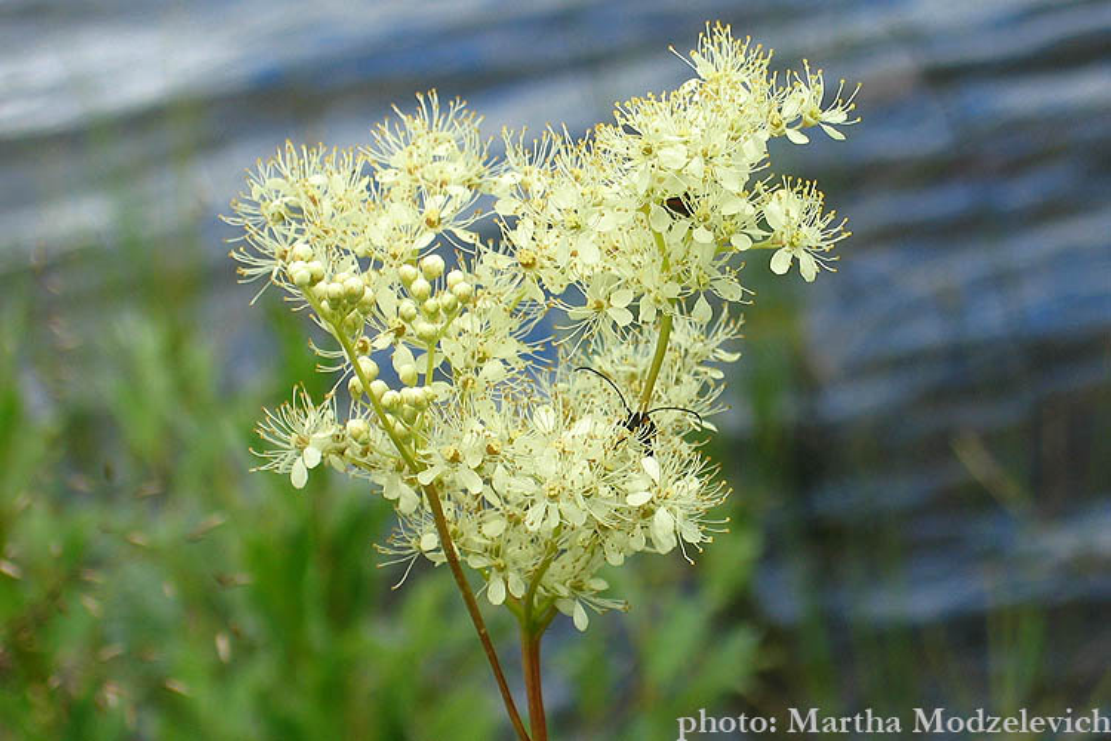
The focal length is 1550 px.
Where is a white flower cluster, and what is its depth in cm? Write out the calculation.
Pixel: (486, 306)
Endpoints: (295, 483), (837, 97)
Span in pixels = sqrt((837 - 295)**2 + (483 - 97)**2) = 665 px
Actual span ~ 8.0 cm
Depth = focal length * actual span / span in pixels = 1550 * 8.0 / 665 = 18.6 cm
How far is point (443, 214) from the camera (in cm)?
19.1
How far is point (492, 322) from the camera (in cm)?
18.7
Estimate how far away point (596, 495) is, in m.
0.18
